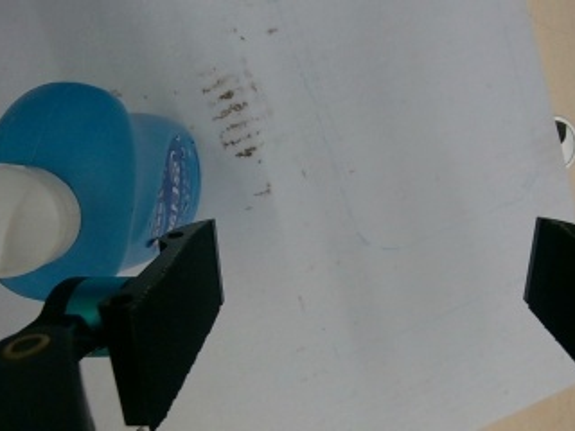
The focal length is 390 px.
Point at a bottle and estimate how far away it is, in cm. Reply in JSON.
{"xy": [79, 185], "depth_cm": 13.8}
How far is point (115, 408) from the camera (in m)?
0.310
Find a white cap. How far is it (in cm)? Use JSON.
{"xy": [17, 214], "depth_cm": 11.3}
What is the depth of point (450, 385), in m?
0.356
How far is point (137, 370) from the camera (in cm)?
6.5
